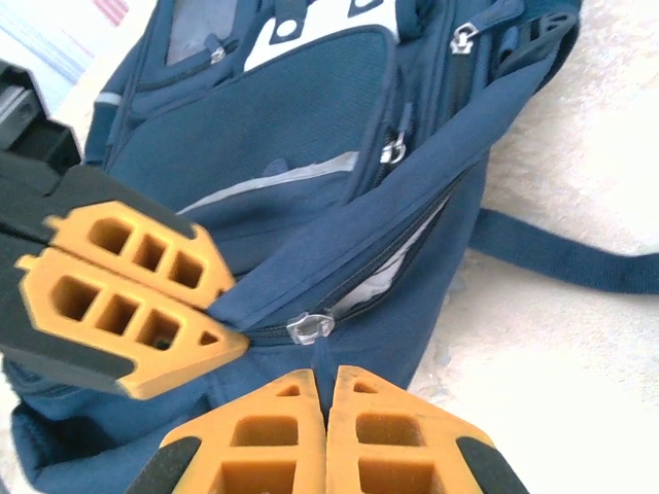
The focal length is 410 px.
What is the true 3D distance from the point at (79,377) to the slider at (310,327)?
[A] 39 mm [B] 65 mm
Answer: B
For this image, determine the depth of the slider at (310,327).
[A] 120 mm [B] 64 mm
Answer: A
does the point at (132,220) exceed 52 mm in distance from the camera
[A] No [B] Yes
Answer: B
